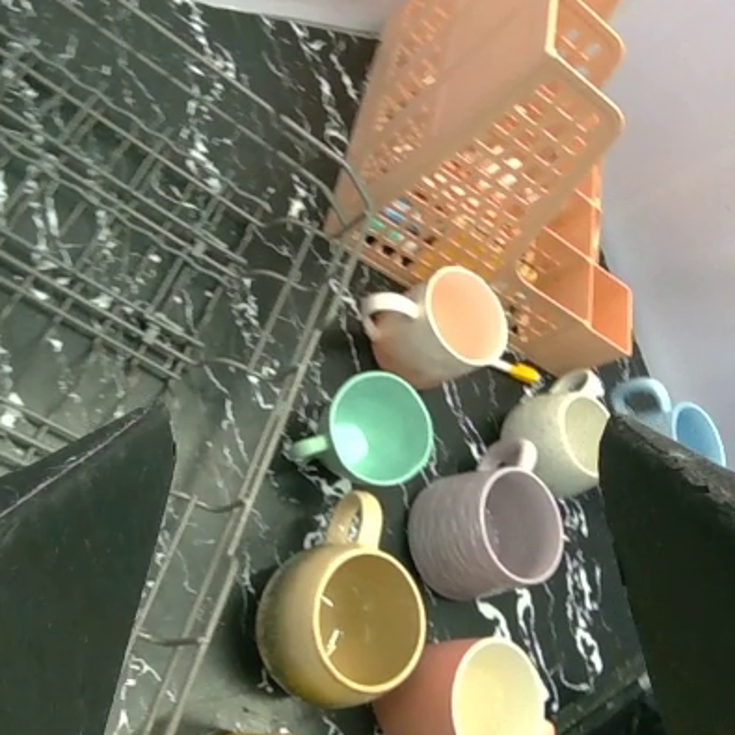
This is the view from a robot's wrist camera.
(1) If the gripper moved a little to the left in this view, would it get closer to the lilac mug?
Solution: No.
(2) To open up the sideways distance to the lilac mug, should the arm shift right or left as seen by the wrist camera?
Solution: Left.
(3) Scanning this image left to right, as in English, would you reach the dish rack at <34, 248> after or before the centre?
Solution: Before.
